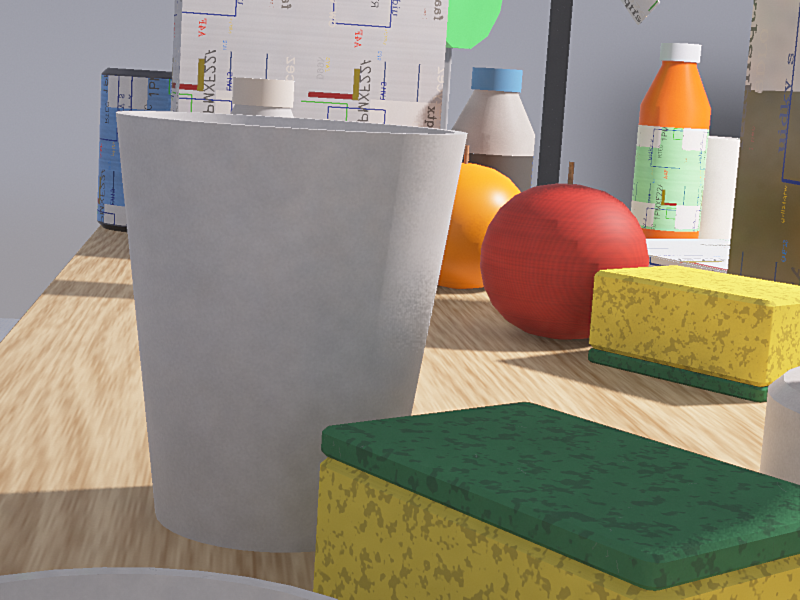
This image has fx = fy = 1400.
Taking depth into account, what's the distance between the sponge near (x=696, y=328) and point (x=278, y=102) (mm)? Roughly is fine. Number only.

243

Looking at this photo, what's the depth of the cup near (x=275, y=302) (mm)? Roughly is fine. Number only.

313

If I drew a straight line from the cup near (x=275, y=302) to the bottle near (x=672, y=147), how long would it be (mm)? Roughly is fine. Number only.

777

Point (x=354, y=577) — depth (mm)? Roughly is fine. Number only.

285

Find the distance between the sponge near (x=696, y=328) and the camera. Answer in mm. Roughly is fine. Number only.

550

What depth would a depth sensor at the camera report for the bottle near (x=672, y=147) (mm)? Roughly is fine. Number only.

1046

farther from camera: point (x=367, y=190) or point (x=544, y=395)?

point (x=544, y=395)

